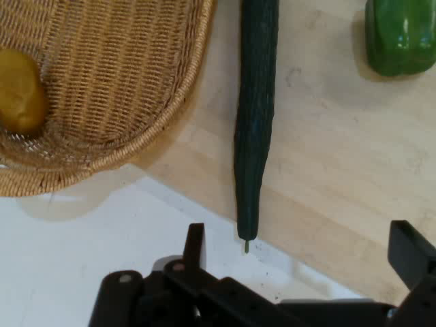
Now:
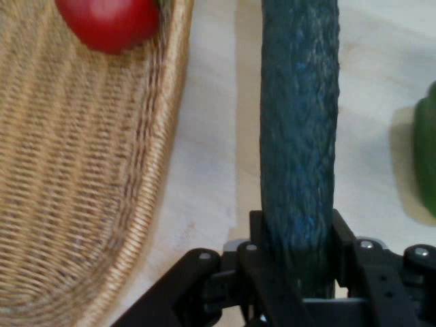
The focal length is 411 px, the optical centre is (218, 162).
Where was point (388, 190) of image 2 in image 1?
[349, 62]
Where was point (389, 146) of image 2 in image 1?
[351, 34]
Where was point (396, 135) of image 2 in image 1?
[356, 27]
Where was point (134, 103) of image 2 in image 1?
[182, 14]
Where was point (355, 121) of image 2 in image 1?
[330, 20]
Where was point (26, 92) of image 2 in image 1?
[108, 10]
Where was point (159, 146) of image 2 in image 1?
[205, 22]
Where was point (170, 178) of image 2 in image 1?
[207, 62]
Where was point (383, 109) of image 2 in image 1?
[348, 12]
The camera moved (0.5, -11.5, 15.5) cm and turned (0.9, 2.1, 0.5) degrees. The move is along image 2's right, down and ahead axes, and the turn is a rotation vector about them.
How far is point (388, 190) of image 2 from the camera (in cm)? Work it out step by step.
In image 1: (349, 62)
Lens distortion: small
Without the rotation = (349, 62) rotated by (-0.9, -2.1, -0.5) degrees = (331, 69)
Parallax in y = 69 − 190 = -121 px
Pixels from centre = 69 − 162 = -93 px
Depth = (focal length × move down − pixels from centre × move ahead) / parallax = (411 × (-11.5) − (-93) × 15.5) / (-121) = (-4726.5 − (-1441.5)) / (-121) = -3285 / (-121) = 27.1 cm
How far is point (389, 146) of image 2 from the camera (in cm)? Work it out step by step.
In image 1: (351, 34)
Lens distortion: small
Without the rotation = (351, 34) rotated by (-0.9, -2.1, -0.5) degrees = (333, 41)
Parallax in y = 41 − 146 = -105 px
Pixels from centre = 41 − 162 = -121 px
Depth = (focal length × move down − pixels from centre × move ahead) / parallax = (411 × (-11.5) − (-121) × 15.5) / (-105) = (-4726.5 − (-1875.5)) / (-105) = -2851 / (-105) = 27.2 cm
